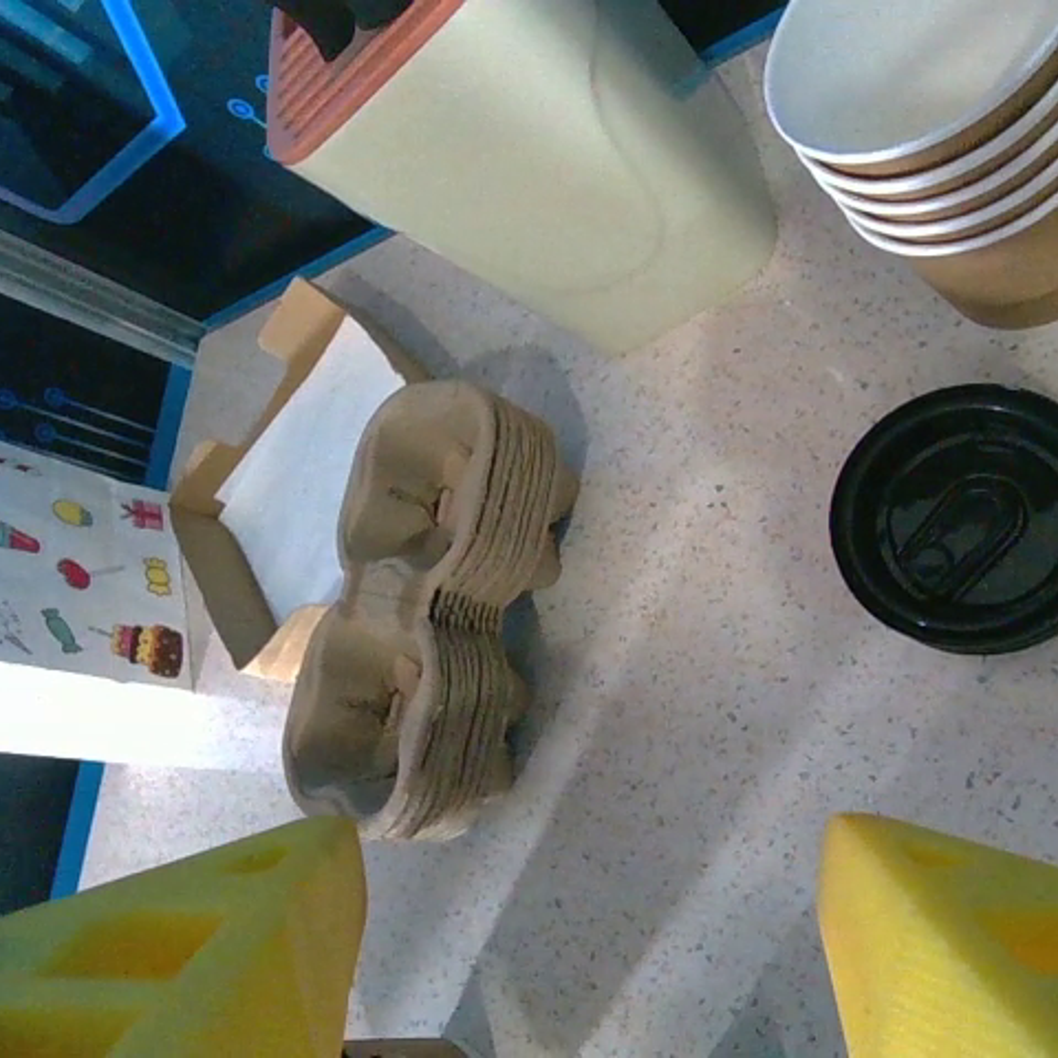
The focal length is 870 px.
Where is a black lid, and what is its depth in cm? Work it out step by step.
Pixel: (977, 519)
Endpoints: (977, 386), (977, 653)
Apparent span = 653 - 386 = 267 px
Actual span ≈ 9.0 cm
Depth = focal length · actual span / apparent span = 870 · 9.0 / 267 = 29.3 cm
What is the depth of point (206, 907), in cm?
7.1
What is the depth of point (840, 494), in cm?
31.3
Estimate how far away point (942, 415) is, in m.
0.298
